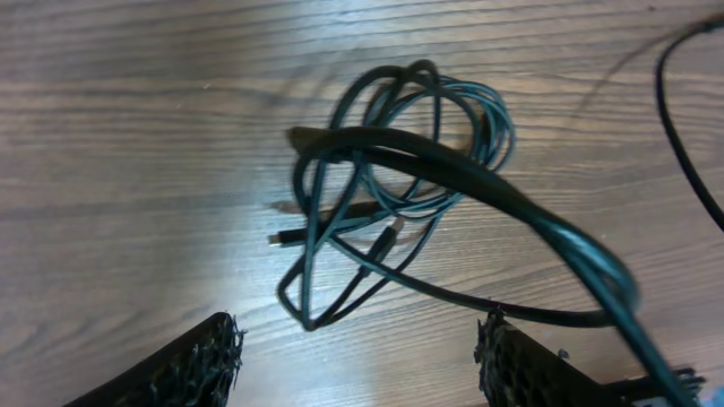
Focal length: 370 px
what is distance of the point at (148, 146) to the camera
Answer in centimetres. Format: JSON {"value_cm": 21.7}
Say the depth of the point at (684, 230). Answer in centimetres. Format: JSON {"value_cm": 34.9}
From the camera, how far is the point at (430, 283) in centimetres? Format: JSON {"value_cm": 31.5}
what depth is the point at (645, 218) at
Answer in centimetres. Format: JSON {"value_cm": 33.1}
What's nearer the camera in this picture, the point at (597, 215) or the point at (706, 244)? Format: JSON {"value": "point at (597, 215)"}
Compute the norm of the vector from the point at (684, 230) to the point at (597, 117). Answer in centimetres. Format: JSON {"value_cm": 17.9}
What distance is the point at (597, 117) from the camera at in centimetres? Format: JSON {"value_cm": 27.1}
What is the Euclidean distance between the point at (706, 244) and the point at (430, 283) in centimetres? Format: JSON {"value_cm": 29.3}
